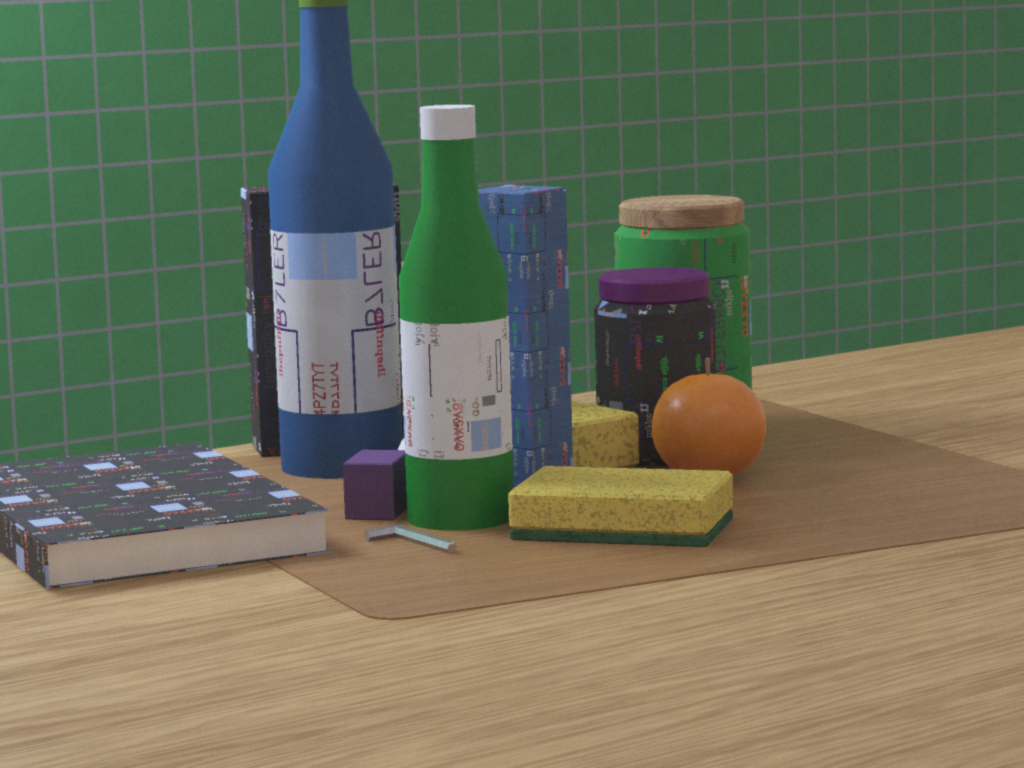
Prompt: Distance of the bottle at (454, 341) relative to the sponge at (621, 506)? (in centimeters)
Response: 13

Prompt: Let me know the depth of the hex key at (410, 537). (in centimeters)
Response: 143

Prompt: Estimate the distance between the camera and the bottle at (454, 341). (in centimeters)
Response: 144

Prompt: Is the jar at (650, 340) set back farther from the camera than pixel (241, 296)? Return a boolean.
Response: False

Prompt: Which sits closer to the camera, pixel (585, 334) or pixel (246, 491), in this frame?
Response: pixel (246, 491)

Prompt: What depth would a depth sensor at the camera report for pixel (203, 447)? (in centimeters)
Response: 160

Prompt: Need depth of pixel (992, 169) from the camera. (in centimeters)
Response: 262

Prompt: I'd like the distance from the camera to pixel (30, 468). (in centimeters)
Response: 155

